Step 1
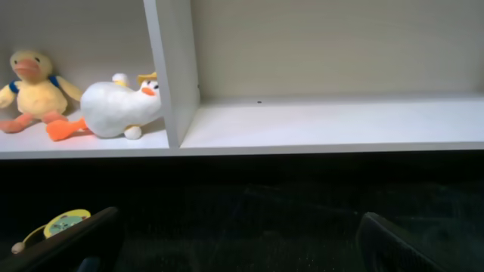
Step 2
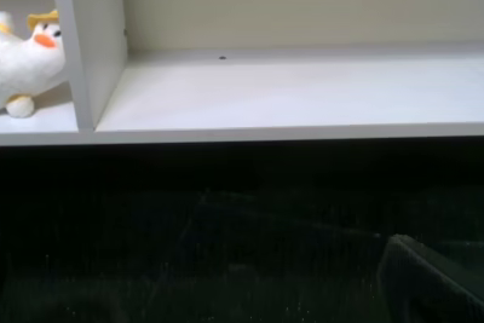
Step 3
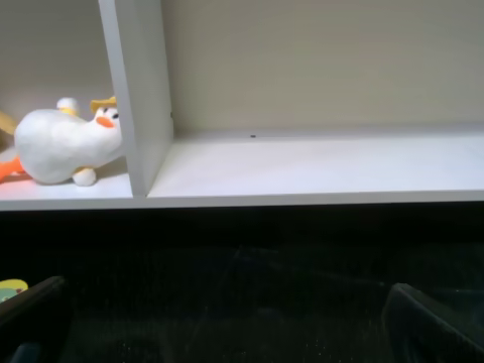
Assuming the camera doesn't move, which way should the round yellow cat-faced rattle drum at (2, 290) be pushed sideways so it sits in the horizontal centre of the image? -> right
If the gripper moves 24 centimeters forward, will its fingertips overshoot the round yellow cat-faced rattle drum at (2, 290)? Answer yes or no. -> yes
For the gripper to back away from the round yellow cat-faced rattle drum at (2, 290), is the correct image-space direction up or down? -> up
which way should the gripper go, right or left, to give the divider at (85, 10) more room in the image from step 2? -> right
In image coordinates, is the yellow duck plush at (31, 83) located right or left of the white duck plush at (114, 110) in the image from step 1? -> left
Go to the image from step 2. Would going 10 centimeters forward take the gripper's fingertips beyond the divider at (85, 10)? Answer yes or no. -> no
